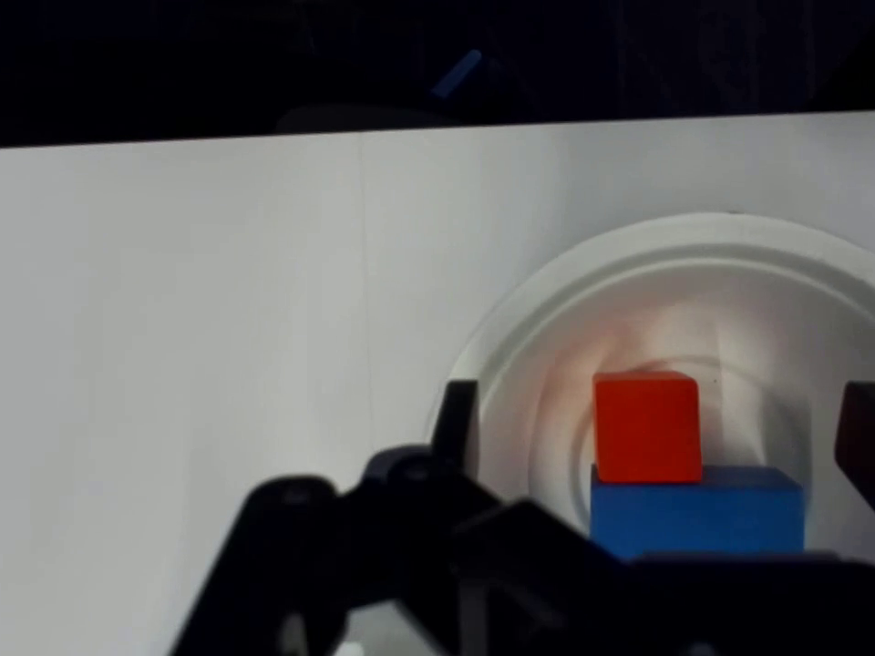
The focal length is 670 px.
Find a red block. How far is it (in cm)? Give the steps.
Location: (645, 428)
Edge pixels: (645, 371), (649, 483)
Size in pixels = sqrt((649 - 645)**2 + (483 - 371)**2) = 112 px
Real size ~ 3.3 cm
Distance = focal length * real size / size in pixels = 670 * 3.3 / 112 = 19.7 cm
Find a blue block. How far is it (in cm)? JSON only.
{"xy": [697, 515], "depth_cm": 19.4}
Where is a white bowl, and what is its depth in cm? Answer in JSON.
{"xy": [716, 227], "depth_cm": 19.4}
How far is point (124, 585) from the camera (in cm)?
25.3
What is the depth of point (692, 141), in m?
0.232
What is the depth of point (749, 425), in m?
0.222
